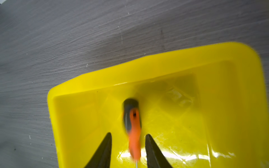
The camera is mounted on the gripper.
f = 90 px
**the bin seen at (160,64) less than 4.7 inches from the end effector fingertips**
yep

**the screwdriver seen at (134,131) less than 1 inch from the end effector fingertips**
nope

